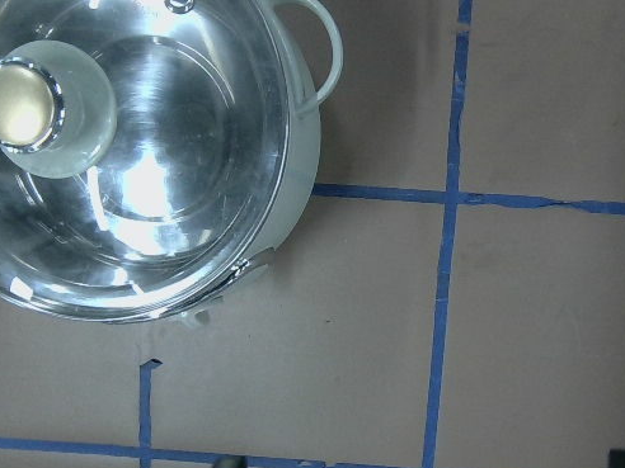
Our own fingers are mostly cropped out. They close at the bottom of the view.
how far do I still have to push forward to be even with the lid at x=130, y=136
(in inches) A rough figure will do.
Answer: 10 in
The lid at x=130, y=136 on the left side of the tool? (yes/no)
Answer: yes
